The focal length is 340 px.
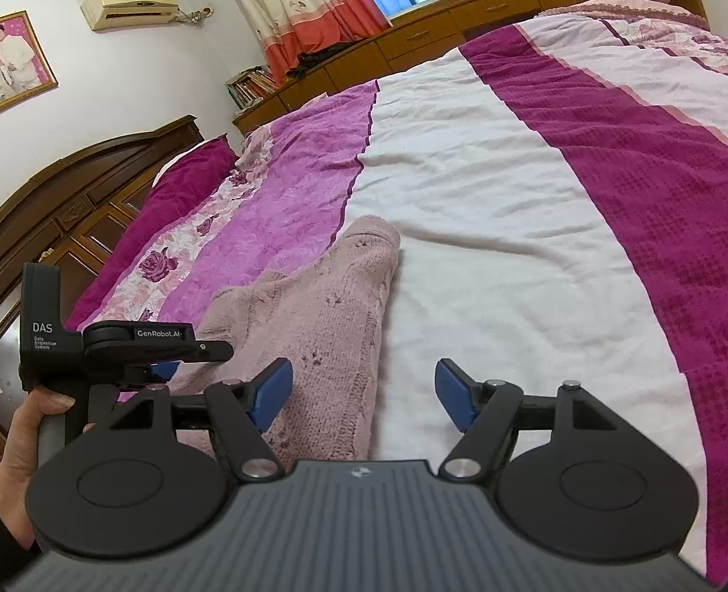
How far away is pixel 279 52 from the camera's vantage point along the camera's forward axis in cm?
199.6

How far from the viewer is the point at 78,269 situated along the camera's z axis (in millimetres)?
901

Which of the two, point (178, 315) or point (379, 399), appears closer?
point (379, 399)

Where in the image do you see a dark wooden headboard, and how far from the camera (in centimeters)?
(78, 180), 102.0 centimeters

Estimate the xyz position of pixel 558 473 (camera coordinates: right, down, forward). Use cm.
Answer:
(3.6, 3.3, 5.0)

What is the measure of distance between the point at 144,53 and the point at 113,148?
97.4 centimetres

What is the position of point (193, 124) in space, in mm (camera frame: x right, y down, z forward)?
(-1065, -1062, 1755)

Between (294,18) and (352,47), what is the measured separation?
53.7cm

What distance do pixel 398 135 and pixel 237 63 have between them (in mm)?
2493

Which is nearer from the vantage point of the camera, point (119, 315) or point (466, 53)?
point (119, 315)

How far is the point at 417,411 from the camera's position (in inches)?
7.10

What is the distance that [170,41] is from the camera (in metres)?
1.71

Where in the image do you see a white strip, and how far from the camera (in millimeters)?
(501,226), 271 millimeters

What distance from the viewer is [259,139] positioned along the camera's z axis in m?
1.15

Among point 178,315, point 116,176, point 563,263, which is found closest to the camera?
point 563,263

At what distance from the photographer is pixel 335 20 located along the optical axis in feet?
6.00

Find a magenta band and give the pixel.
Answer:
(616, 134)

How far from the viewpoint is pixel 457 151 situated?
1.377ft

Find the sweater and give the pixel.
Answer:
(327,319)

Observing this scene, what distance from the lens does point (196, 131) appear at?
1763mm

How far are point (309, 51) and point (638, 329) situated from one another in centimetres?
252.5
